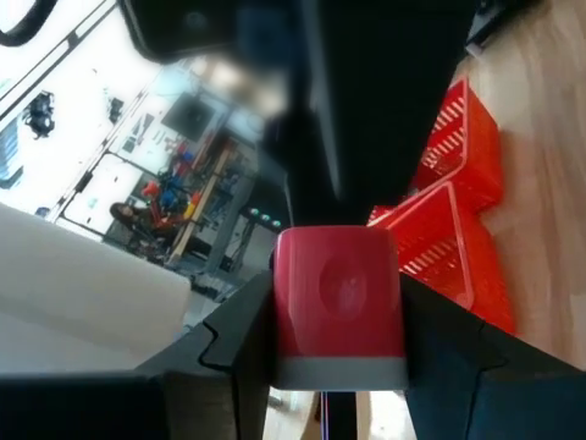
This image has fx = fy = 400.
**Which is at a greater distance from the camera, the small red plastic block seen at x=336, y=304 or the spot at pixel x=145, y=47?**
spot at pixel x=145, y=47

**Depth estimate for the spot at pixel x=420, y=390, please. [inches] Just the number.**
3.1

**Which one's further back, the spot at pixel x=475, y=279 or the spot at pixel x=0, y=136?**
spot at pixel x=0, y=136

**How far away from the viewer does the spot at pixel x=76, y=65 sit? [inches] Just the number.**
134.0

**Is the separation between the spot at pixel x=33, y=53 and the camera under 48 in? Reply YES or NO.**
NO

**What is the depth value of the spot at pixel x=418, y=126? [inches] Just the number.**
2.8

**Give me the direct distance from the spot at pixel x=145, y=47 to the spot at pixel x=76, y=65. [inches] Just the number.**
154.4

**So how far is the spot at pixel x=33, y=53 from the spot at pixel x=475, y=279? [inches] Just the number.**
135.3

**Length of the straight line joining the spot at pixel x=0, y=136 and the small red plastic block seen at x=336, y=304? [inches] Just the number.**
142.4

